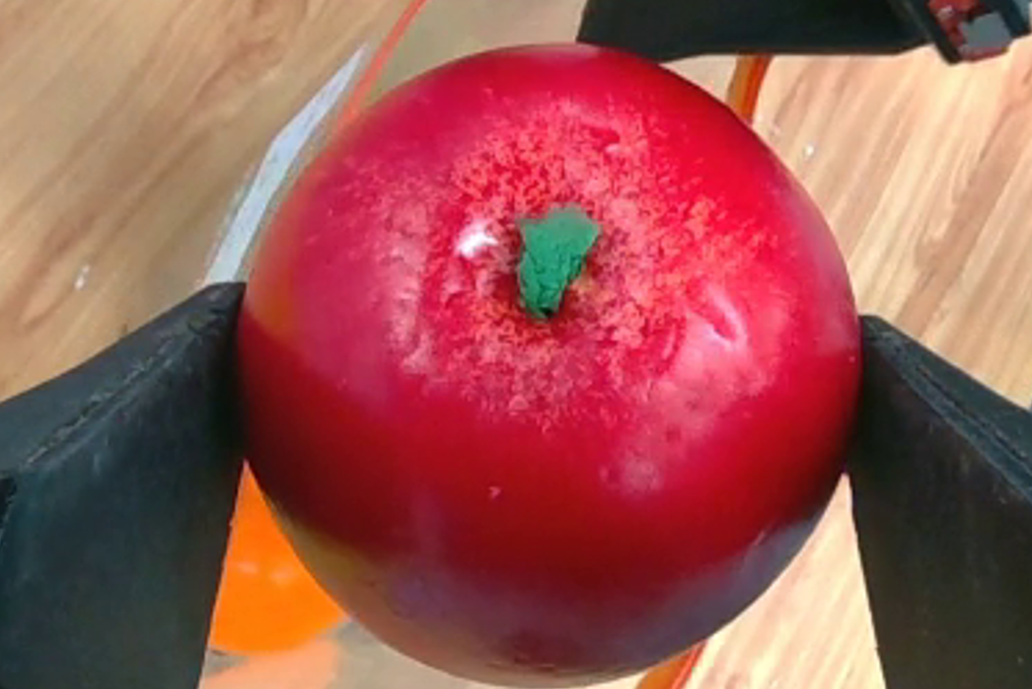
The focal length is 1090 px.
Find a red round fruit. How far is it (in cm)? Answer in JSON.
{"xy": [551, 344], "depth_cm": 10.8}
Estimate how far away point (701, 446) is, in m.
0.11
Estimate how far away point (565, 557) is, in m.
0.11
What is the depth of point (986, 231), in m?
0.50
